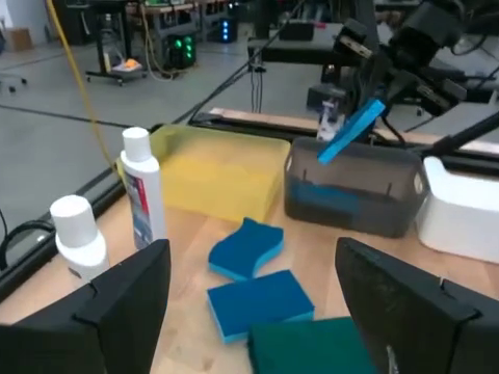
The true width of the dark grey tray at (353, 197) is 18.2 cm.
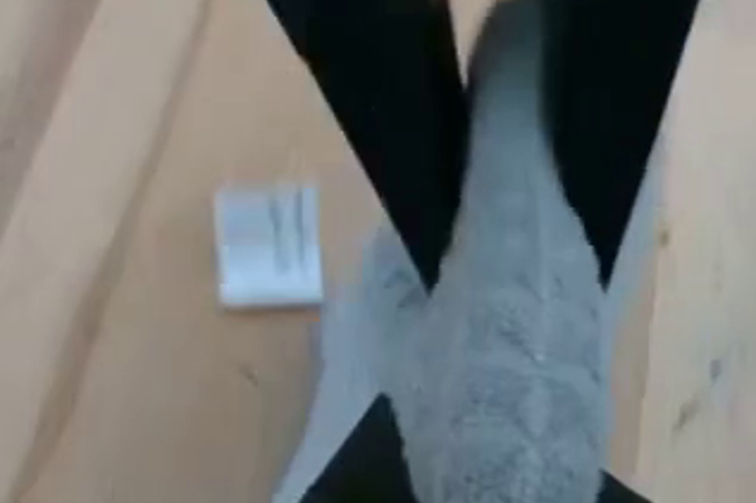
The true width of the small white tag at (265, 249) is 3.5 cm.
